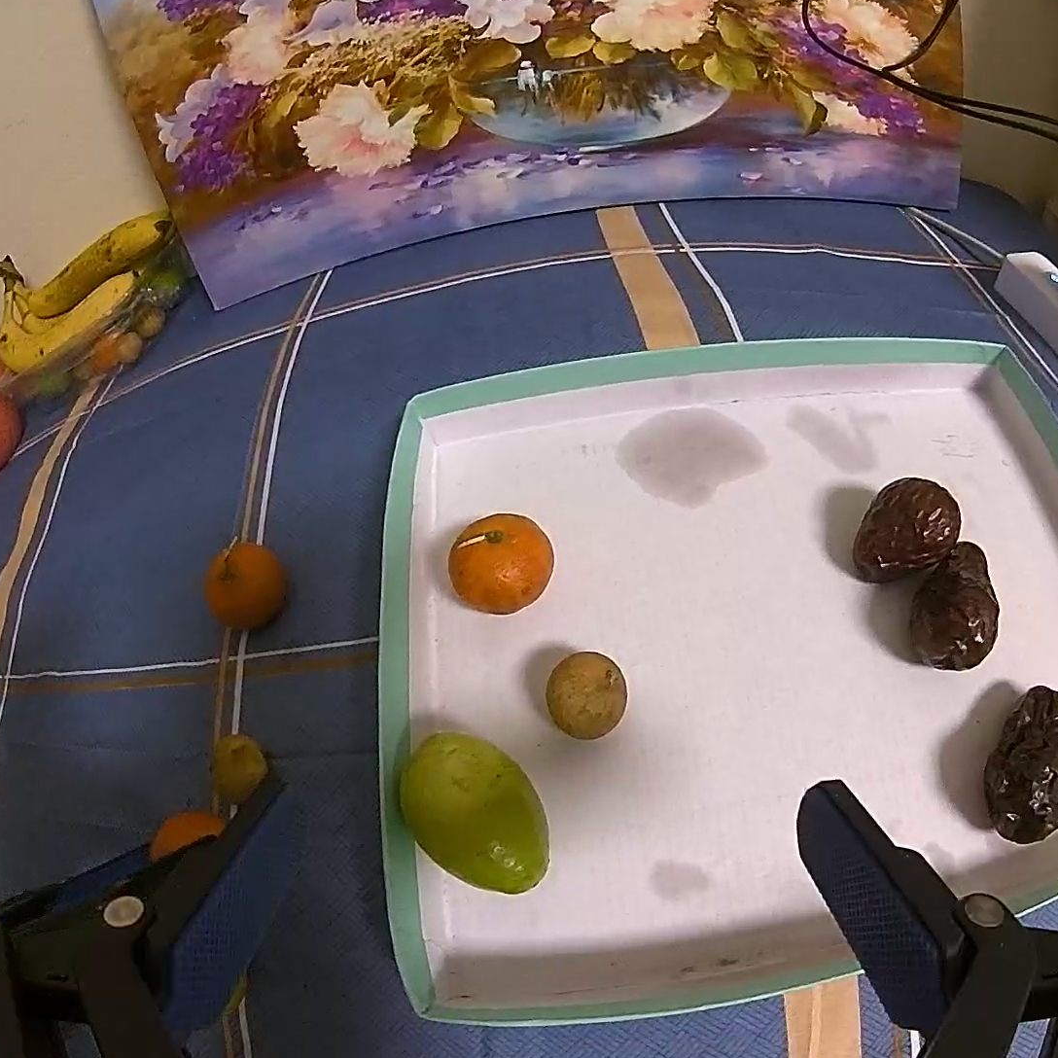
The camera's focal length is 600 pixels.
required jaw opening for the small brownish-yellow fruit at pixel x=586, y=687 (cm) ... 2.4
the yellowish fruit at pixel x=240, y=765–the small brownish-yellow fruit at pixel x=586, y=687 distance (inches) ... 5.1
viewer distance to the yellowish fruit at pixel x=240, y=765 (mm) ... 192
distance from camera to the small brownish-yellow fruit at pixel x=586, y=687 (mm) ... 177
